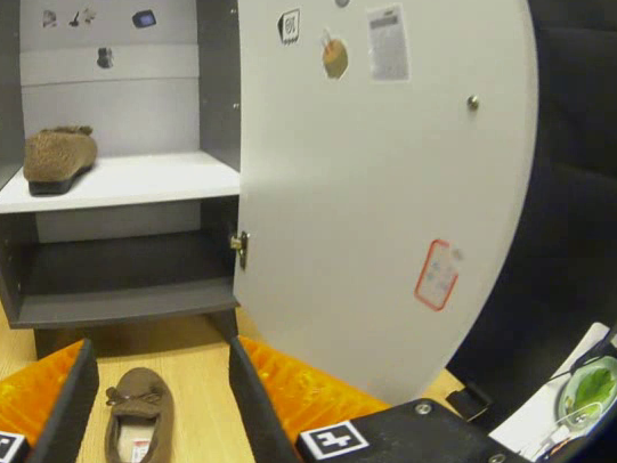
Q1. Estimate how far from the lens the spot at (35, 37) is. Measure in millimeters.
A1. 424

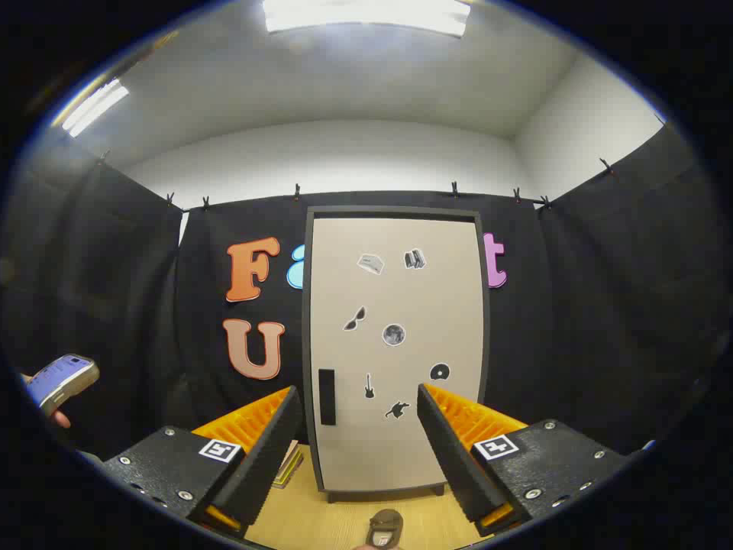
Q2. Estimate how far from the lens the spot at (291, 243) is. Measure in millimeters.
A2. 990

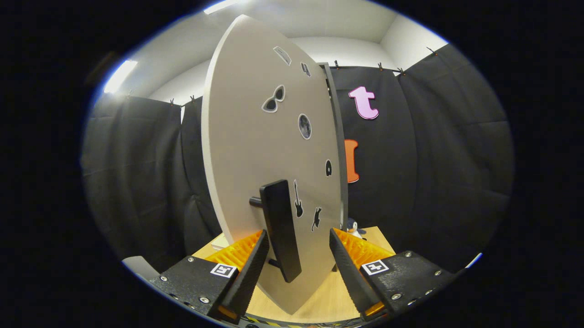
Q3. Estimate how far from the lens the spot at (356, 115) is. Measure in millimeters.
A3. 817

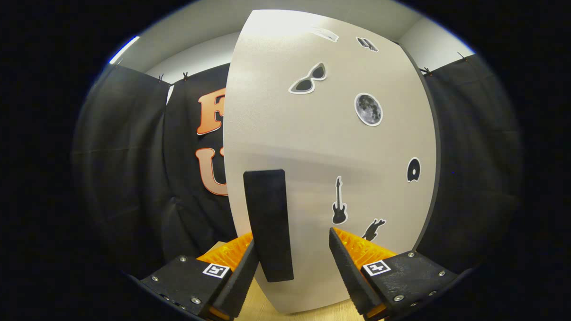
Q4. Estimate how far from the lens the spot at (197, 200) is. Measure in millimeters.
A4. 731

